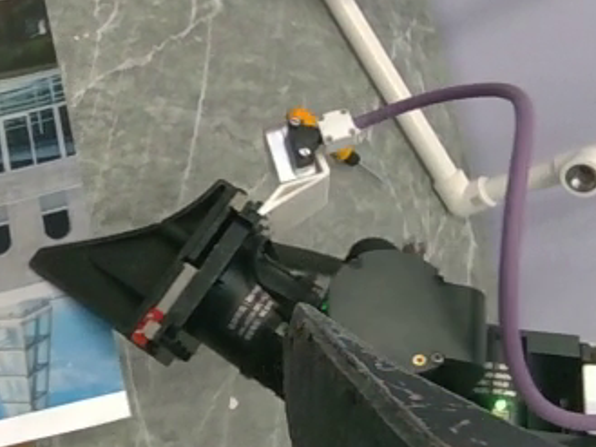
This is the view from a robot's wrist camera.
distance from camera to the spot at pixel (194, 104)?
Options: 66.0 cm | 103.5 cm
66.0 cm

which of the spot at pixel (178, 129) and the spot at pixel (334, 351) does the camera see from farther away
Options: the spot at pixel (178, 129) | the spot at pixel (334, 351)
the spot at pixel (178, 129)

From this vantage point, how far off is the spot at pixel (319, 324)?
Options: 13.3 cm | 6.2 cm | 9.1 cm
13.3 cm

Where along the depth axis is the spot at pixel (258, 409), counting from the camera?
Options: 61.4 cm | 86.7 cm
61.4 cm

